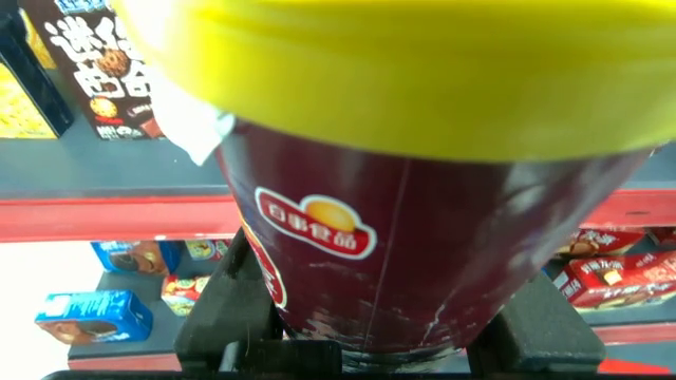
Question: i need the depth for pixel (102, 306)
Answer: The camera is 557 millimeters from pixel (102, 306).

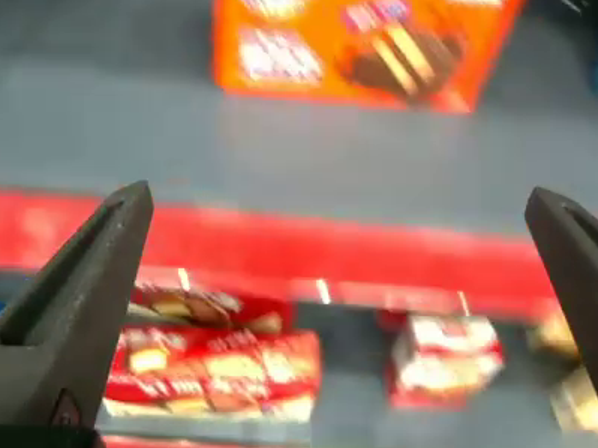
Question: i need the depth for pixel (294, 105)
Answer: The camera is 319 millimeters from pixel (294, 105).

